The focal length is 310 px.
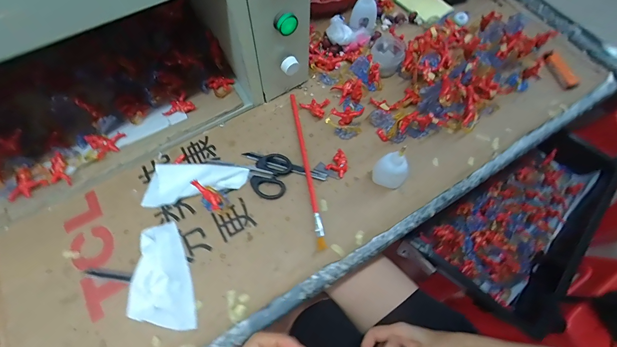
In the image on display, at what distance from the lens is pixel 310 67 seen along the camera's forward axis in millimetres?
521

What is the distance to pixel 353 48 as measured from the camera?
54.8 cm

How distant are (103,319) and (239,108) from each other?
0.335m

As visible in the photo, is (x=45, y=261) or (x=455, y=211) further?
(x=455, y=211)

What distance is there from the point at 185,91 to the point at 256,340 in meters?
0.385

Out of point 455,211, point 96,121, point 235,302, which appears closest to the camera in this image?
point 235,302

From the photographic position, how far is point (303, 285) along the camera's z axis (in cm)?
40.2

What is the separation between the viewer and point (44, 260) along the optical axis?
15.87 inches

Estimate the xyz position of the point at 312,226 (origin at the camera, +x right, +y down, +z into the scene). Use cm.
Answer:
(0.6, 7.3, 42.2)

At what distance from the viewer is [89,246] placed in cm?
41.2

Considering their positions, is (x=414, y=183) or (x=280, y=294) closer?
(x=280, y=294)

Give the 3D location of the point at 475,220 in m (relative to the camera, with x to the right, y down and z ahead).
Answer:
(0.353, 0.100, 0.650)

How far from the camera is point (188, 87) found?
0.494 meters

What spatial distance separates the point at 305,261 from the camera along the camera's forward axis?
411 mm

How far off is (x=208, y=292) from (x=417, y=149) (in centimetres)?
36.2

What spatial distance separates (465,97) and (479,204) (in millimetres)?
277

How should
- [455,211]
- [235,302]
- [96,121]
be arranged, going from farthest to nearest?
[455,211]
[96,121]
[235,302]

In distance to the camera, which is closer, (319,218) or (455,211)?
(319,218)

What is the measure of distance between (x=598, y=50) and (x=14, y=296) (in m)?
1.019

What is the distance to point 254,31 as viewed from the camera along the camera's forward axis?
1.268 feet

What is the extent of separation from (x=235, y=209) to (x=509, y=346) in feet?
1.352

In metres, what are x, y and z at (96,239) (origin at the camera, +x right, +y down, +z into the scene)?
(-0.286, 0.089, 0.416)

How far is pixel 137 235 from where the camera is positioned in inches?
16.48
